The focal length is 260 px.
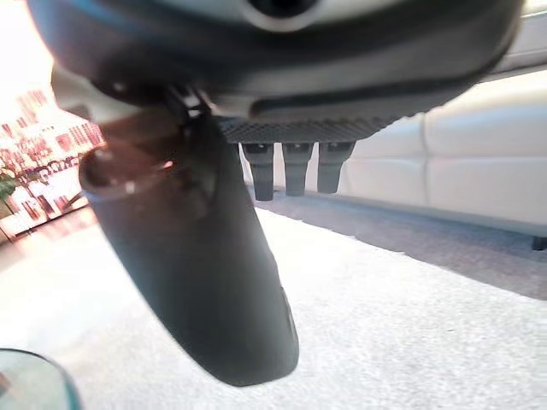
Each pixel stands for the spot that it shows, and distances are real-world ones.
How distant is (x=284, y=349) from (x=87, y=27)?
0.105m

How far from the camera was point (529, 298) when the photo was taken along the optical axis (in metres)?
0.464

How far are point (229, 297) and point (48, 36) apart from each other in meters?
0.070

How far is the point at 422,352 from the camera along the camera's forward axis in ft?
1.478

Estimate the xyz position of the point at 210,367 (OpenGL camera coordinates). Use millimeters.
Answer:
(-21, -52, -88)

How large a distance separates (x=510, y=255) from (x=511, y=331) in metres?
0.213

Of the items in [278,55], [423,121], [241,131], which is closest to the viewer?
[278,55]

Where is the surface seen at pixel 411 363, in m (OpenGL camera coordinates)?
(0.233, -0.255, -0.440)

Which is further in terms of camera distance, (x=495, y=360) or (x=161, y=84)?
(x=495, y=360)

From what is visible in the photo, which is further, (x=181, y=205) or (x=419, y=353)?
(x=419, y=353)

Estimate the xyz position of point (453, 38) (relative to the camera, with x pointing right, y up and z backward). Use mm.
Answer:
(31, 30, -44)

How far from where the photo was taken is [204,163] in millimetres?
63

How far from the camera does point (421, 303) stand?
1.772 feet

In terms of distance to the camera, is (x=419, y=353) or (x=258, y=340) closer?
(x=258, y=340)

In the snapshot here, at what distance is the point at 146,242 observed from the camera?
0.065 m

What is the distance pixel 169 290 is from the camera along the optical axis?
0.072m

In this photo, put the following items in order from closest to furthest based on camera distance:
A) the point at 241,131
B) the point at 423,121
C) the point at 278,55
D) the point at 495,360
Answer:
the point at 278,55 → the point at 241,131 → the point at 495,360 → the point at 423,121

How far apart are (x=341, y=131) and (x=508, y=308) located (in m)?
0.591

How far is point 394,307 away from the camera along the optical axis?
556 mm

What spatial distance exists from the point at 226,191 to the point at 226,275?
0.024 m

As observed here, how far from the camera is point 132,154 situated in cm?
6.2

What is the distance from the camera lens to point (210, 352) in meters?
0.084

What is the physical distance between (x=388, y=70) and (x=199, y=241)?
0.057 metres
